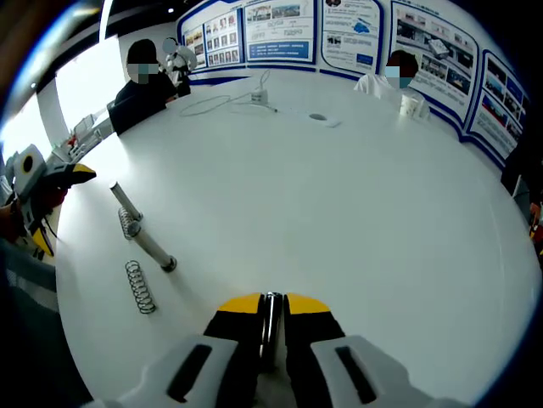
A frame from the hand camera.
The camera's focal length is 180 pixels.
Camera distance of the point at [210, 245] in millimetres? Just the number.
150
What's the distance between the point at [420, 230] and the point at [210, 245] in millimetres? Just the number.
223
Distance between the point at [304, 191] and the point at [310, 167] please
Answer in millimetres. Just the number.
46
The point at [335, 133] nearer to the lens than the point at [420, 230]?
no
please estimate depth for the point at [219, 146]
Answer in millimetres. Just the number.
264
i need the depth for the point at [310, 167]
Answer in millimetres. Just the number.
221
